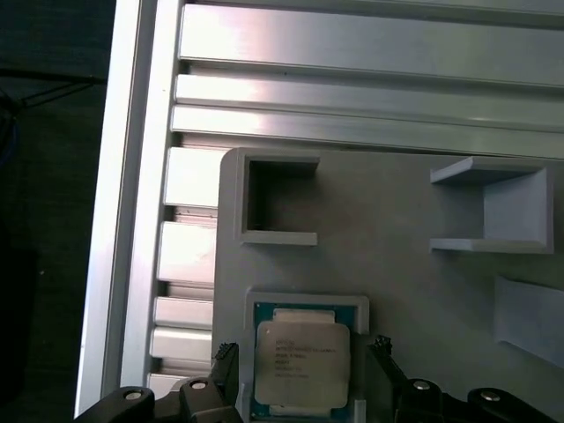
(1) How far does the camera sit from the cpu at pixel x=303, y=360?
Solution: 15.7 cm
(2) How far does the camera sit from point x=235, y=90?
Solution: 18.8 cm
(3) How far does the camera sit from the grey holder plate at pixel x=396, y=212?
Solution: 17.7 cm
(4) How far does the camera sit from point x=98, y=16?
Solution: 106.7 cm
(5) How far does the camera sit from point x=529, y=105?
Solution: 18.5 cm
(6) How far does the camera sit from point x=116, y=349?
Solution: 18.4 cm
